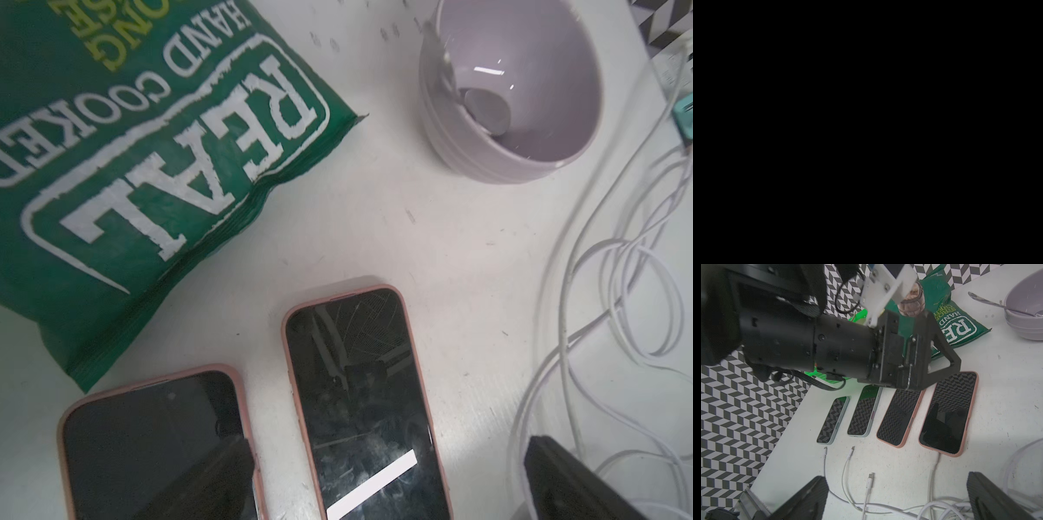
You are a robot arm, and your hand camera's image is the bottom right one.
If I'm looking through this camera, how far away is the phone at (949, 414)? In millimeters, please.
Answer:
Approx. 225 millimeters.
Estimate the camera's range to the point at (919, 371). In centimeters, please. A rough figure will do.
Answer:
Approx. 13 centimeters.
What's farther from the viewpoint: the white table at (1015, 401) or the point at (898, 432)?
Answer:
The point at (898, 432).
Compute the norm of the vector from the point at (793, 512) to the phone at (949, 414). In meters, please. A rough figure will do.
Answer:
Approx. 0.23 meters.
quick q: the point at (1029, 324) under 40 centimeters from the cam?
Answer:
Yes.
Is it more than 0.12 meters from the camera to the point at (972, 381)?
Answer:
Yes.
